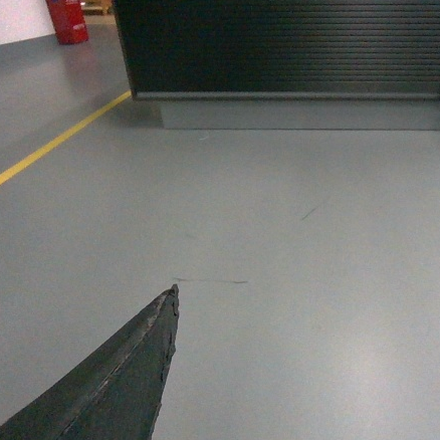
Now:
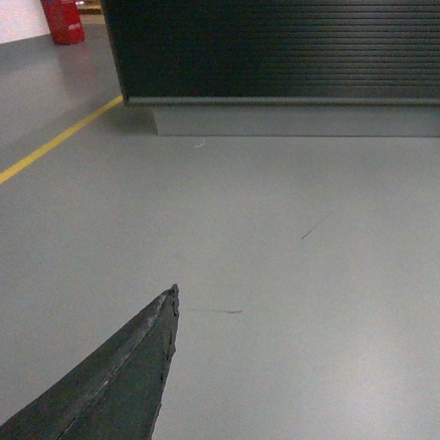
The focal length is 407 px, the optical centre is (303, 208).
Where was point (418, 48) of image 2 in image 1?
[412, 45]
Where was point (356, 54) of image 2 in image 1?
[353, 51]
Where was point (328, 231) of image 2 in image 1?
[327, 216]
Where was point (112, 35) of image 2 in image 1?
[120, 33]
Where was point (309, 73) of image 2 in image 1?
[309, 69]
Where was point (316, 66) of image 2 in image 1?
[315, 63]
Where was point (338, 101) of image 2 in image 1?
[336, 96]
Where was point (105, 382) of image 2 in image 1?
on the gripper
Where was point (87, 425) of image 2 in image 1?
on the gripper
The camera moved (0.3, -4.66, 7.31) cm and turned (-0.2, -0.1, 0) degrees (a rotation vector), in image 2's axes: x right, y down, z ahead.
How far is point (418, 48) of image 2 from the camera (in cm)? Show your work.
Match in image 1: (412, 45)
Lens distortion: small
Without the rotation = (412, 45) rotated by (0.2, 0.1, 0) degrees = (413, 43)
Disparity in x = 413 - 418 = -5 px, too small to triangulate
Depth by eye ≈ 149.0 cm
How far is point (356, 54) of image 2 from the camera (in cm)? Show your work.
Match in image 1: (353, 51)
Lens distortion: small
Without the rotation = (353, 51) rotated by (0.2, 0.1, 0) degrees = (354, 49)
Disparity in y = 49 - 54 = -5 px, too small to triangulate
Depth by eye ≈ 151.3 cm
